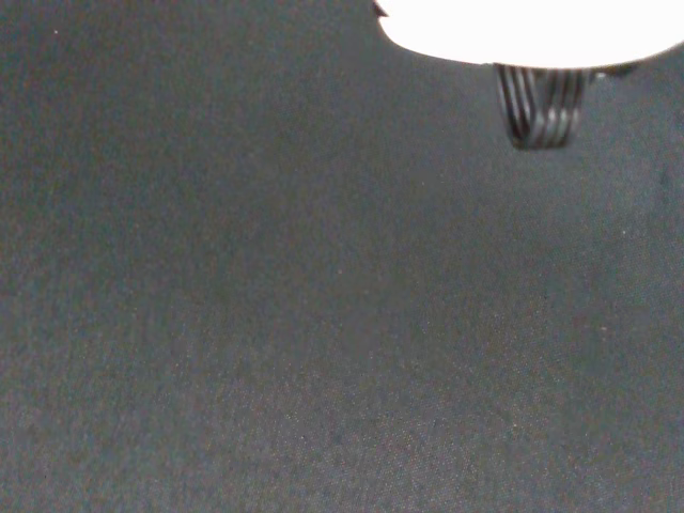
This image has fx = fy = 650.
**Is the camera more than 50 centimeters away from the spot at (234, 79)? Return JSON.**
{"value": false}

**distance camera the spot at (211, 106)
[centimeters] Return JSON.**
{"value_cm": 20.5}

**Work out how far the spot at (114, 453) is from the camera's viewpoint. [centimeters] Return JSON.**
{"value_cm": 20.0}

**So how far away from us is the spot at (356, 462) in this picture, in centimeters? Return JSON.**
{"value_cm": 20.4}

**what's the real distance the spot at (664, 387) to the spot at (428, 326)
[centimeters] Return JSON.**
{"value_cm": 7.8}

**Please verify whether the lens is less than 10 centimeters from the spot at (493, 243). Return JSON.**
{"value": false}

